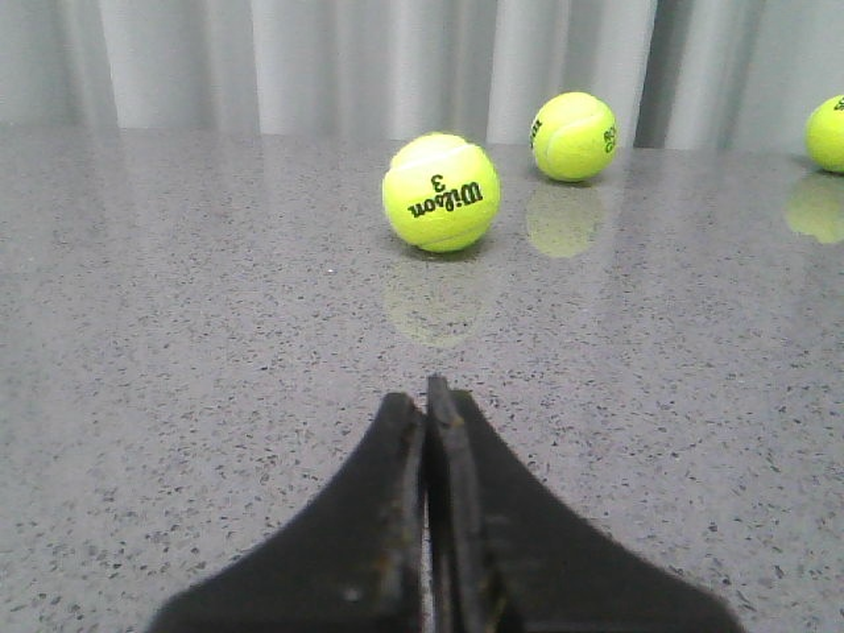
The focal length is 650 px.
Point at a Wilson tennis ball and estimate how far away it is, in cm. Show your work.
Pixel: (824, 125)
Edges: (824, 102), (824, 169)
Apparent size = 169 - 102 = 67 px
Physical size: about 5.6 cm
Depth = focal length * physical size / apparent size = 650 * 5.6 / 67 = 54.3 cm
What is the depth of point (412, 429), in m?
0.106
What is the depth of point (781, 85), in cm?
62.5
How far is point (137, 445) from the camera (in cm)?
22.3
